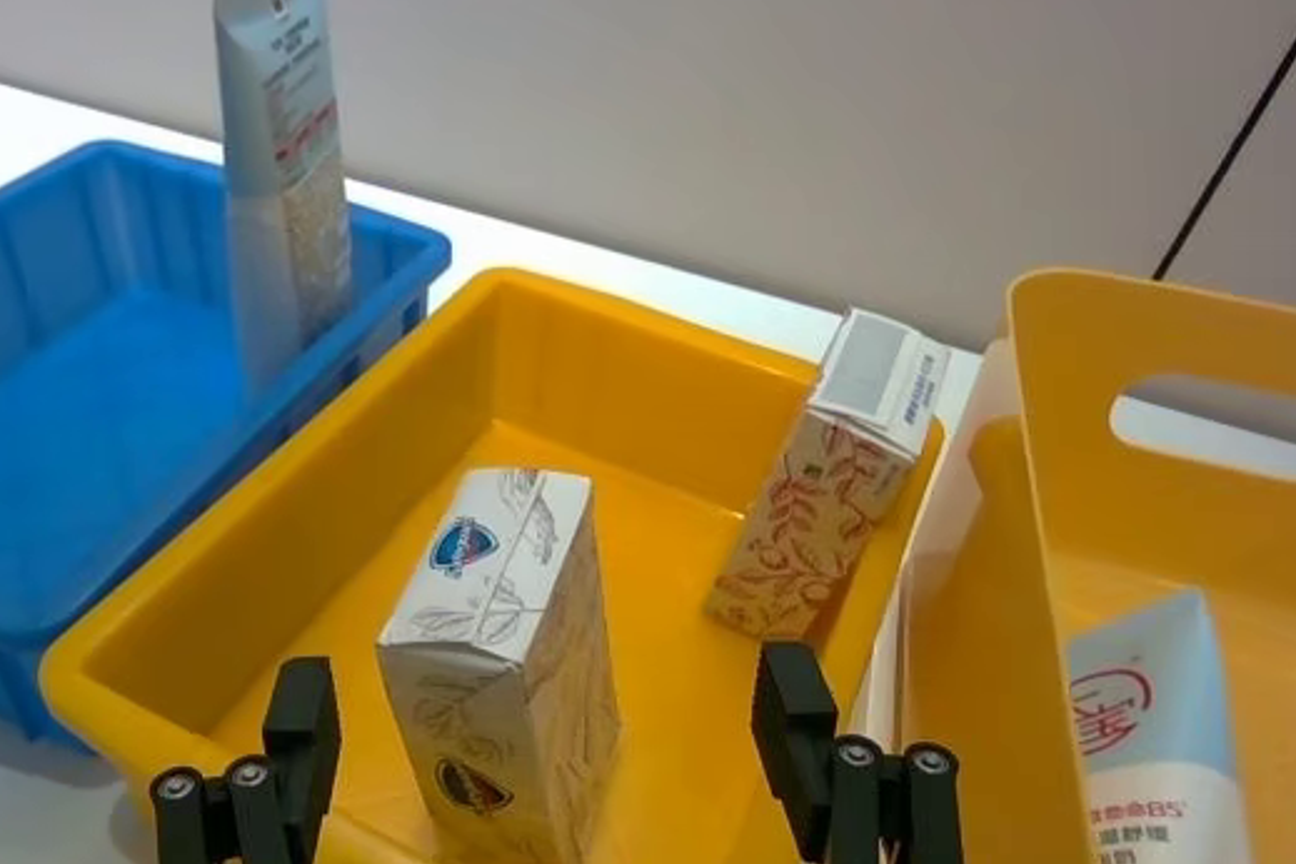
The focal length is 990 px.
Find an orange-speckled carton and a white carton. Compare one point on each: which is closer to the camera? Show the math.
Orange-speckled carton: pixel (812, 500), depth ~ 29.6 cm
White carton: pixel (493, 635), depth ~ 20.5 cm
Comparison: 20.5 < 29.6
Answer: white carton
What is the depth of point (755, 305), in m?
0.521
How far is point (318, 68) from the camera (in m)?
0.324
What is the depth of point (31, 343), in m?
0.425
